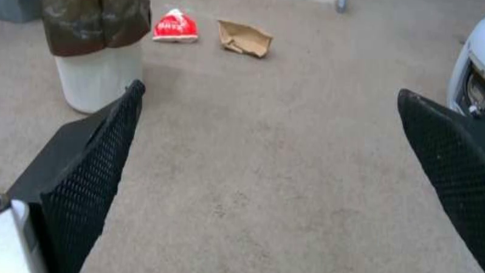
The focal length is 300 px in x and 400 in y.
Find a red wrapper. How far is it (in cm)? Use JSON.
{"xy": [174, 26], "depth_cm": 106.7}
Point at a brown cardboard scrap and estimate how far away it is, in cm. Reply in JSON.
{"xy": [245, 38], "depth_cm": 103.4}
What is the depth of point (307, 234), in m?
0.523
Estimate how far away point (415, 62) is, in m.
1.108
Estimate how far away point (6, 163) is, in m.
0.589
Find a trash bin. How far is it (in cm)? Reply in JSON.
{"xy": [95, 26], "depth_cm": 62.8}
